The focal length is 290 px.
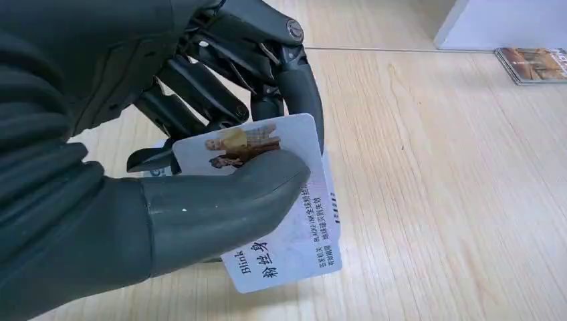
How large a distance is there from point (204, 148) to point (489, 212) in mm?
238

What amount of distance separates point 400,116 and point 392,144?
3.8 centimetres

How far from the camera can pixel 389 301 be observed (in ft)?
0.625

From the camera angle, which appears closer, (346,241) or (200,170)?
(200,170)

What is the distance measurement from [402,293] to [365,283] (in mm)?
26

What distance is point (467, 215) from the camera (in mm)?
233

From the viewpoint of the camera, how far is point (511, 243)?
226 mm

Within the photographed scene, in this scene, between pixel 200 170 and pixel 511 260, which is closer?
pixel 200 170

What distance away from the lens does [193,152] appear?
0.128 metres

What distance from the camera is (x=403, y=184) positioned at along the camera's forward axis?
0.240m

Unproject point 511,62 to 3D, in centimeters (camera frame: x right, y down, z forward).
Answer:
(27.0, -11.8, 33.9)

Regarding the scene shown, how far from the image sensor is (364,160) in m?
0.248

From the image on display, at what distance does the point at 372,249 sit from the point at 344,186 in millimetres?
51

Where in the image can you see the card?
[294,231]

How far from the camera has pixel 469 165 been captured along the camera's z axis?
26.1 cm

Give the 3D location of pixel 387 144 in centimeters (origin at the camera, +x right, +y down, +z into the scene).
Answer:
(9.4, -1.6, 26.0)

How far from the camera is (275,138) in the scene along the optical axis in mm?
126
